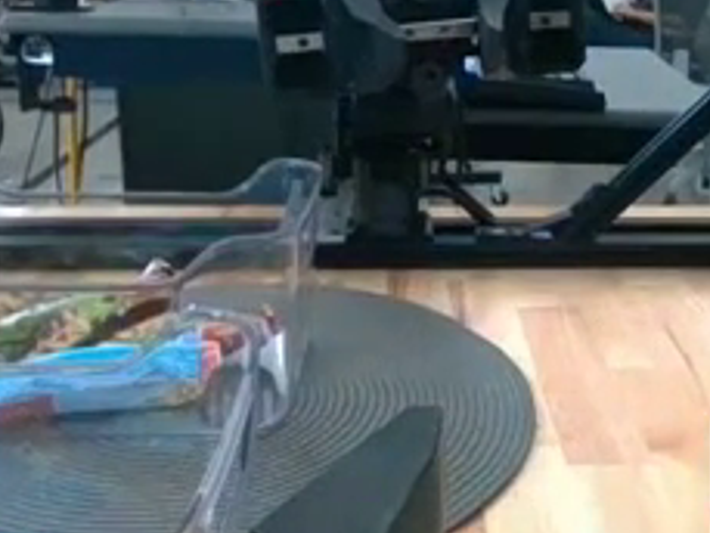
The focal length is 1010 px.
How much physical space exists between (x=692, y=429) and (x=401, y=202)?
29.5 cm

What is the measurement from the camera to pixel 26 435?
45.6 centimetres

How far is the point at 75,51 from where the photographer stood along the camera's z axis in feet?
3.338

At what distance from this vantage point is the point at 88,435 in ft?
1.496

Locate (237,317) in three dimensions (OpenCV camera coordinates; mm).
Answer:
(-57, 26, 516)

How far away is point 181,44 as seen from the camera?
3.301ft

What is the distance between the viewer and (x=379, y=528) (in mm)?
76

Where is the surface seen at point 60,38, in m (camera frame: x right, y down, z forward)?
(-0.278, -0.219, 1.011)

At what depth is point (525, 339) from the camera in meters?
0.558

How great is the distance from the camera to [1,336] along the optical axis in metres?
0.509

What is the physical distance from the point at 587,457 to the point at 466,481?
2.35 inches

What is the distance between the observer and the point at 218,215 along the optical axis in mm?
660

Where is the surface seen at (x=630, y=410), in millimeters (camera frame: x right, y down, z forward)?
(136, 71, 479)

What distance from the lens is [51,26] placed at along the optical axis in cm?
100.7
